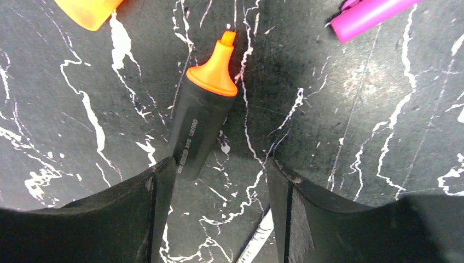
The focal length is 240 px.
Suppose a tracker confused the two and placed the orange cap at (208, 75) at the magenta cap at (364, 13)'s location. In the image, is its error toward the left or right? right
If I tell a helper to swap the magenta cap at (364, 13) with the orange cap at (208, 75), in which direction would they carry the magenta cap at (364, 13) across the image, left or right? left
